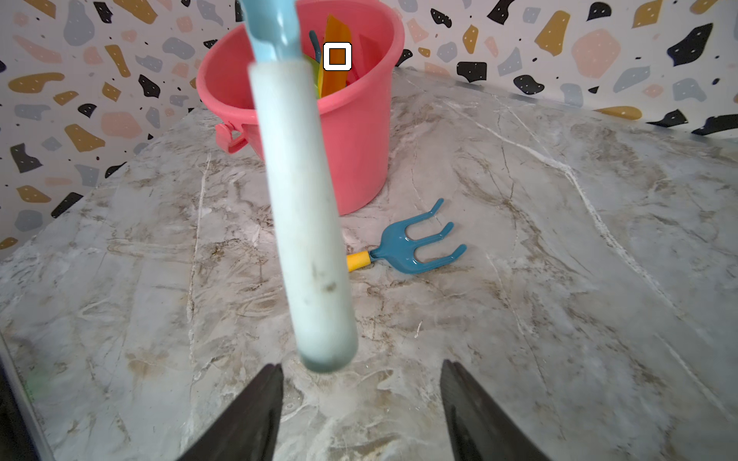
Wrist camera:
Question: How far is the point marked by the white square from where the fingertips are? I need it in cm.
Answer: 30.2

